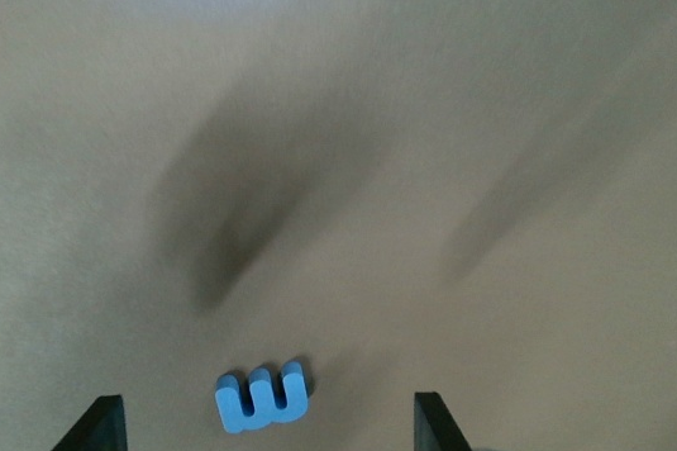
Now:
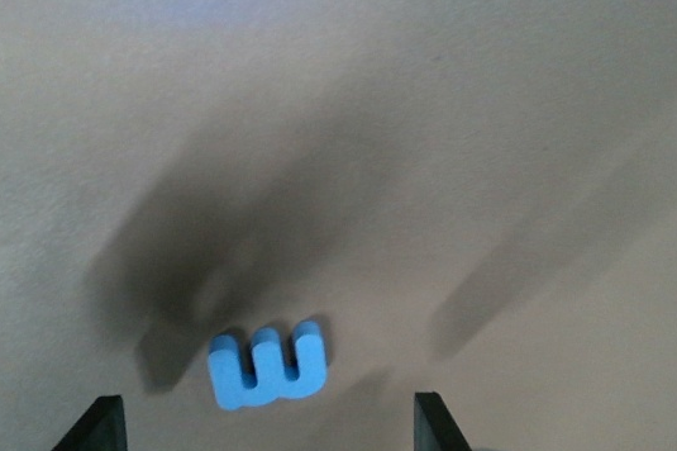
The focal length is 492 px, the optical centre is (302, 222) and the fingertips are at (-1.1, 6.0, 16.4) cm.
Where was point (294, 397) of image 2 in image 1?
[284, 421]
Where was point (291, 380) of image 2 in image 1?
[281, 408]
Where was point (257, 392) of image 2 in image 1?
[255, 418]
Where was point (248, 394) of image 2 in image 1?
[248, 420]
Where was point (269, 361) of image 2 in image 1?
[263, 395]
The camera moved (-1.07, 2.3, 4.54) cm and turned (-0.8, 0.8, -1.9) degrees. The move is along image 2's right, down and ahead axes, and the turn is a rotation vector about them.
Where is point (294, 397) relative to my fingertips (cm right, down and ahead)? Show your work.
Match in image 1: (284, 421)
Lens distortion: small
Without the rotation = (284, 421) rotated by (0.8, -0.8, 1.9) degrees = (271, 412)
Disparity in x = 271 - 294 = -23 px
Pixels from centre = 271 - 302 = -31 px
Depth = (focal length * move right - pixels from centre * move ahead) / disparity = (492 * (-1.07) - (-31) * 4.54) / (-23) = (-526.44 - (-140.74)) / (-23) = -385.7 / (-23) = 16.8 cm
Right of the camera = (x - centre x) * depth / focal length = (294 - 302) * 16.8 / 492 = -0.3 cm
Down from the camera = (y - centre y) * depth / focal length = (397 - 222) * 16.8 / 492 = 6.0 cm
Offset = (right, down, depth) - fingertips = (-0.3, 6.0, 16.8) - (-1.1, 6.0, 16.4) = (0.8, 0.0, 0.4) cm
Between the fingers? yes
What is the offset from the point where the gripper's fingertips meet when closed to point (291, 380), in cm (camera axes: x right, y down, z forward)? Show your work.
Match in image 1: (281, 408)
Lens distortion: small
Without the rotation = (281, 408) rotated by (0.8, -0.8, 1.9) degrees = (268, 399)
Disparity in x = 268 - 291 = -23 px
Pixels from centre = 268 - 302 = -34 px
Depth = (focal length * move right - pixels from centre * move ahead) / disparity = (492 * (-1.07) - (-34) * 4.54) / (-23) = (-526.44 - (-154.36)) / (-23) = -372.08 / (-23) = 16.2 cm
Right of the camera = (x - centre x) * depth / focal length = (291 - 302) * 16.2 / 492 = -0.4 cm
Down from the camera = (y - centre y) * depth / focal length = (380 - 222) * 16.2 / 492 = 5.2 cm
Offset = (right, down, depth) - fingertips = (-0.4, 5.2, 16.2) - (-1.1, 6.0, 16.4) = (0.7, -0.8, -0.2) cm
Between the fingers? yes
